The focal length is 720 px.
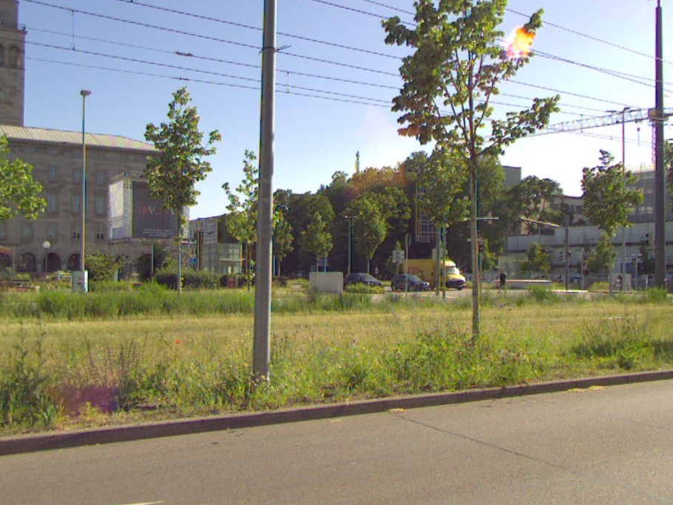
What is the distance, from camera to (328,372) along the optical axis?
8.38 m

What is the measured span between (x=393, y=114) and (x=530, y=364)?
3.83m

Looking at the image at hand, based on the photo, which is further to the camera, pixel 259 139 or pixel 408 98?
pixel 408 98

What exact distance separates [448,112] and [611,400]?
4.44 m

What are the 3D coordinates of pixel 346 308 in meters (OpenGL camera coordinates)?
(0.23, -1.46, -19.76)

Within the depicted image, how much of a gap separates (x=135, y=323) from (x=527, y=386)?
7.54 meters

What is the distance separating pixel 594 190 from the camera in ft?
106

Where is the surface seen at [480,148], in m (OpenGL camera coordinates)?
(2.08, 1.46, -10.77)

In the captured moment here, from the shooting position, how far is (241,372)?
765 centimetres

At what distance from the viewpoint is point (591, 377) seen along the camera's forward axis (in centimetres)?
927

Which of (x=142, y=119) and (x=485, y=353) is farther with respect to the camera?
(x=142, y=119)

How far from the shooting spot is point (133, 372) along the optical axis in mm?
7362

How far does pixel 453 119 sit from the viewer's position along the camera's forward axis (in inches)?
419

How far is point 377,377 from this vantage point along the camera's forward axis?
8.50 m

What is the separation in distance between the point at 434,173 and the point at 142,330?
15.3 metres

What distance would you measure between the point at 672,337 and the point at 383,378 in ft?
23.6

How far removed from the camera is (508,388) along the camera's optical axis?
8327 mm

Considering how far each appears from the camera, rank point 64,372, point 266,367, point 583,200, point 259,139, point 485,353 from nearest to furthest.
point 259,139 → point 64,372 → point 266,367 → point 485,353 → point 583,200

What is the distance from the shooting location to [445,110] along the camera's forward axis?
1076 centimetres

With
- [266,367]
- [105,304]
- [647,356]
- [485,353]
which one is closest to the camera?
[266,367]

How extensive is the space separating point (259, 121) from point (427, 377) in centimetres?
338

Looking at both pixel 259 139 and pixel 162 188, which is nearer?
pixel 259 139

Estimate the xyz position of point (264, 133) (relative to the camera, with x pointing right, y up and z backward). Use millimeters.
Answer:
(-746, 1160, -7262)
